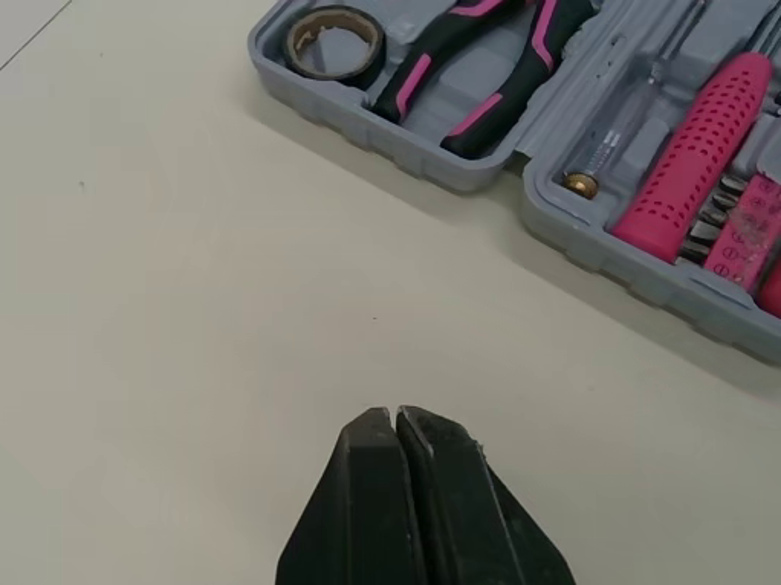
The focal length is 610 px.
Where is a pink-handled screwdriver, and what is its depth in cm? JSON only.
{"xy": [719, 121], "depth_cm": 21.5}
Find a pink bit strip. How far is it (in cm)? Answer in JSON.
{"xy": [491, 100], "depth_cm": 22.5}
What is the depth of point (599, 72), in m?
0.22
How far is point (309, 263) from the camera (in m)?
0.23
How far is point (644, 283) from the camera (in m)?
0.21
